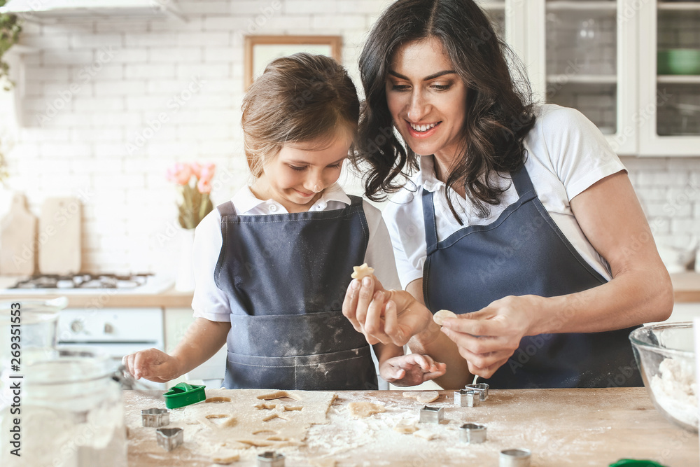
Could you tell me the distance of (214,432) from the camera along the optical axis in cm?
88

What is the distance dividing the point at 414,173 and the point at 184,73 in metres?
1.75

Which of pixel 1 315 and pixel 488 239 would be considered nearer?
pixel 1 315

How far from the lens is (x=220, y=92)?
9.50 feet

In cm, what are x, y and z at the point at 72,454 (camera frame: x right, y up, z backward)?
(-33, -26, -66)

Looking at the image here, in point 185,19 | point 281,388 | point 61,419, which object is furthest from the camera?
point 185,19

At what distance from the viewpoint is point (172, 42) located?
113 inches

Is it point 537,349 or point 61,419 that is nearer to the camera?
point 61,419

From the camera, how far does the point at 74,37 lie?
9.46ft

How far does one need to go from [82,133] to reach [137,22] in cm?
64

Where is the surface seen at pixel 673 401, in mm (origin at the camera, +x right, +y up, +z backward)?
(479, -249, -827)

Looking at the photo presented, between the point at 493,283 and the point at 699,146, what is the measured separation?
1.95m

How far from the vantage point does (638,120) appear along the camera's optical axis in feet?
8.72

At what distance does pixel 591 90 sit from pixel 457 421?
7.51ft

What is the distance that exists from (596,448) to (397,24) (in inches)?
38.3

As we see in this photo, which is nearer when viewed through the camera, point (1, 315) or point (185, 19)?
point (1, 315)

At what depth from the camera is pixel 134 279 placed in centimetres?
263

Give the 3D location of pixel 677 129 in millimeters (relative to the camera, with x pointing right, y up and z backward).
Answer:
(1585, 504, -2697)

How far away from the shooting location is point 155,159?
9.59ft

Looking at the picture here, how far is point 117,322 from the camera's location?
2.28m

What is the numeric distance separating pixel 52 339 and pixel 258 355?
0.57 metres

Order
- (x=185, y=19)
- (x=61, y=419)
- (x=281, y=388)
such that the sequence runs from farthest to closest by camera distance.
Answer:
(x=185, y=19) > (x=281, y=388) > (x=61, y=419)

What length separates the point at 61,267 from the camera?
2.87m
